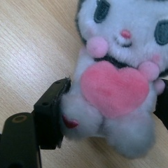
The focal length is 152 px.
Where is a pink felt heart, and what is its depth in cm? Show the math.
Position in the image: (124, 70)
Endpoints: (81, 84), (146, 98)
Size in the image = √((146 - 81)² + (98 - 84)²) = 66 px
Real size ≈ 3.1 cm
Depth = focal length · real size / size in the image = 152 · 3.1 / 66 = 7.1 cm
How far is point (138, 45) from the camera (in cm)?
7.0
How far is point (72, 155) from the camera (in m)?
0.118
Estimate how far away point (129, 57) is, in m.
0.071
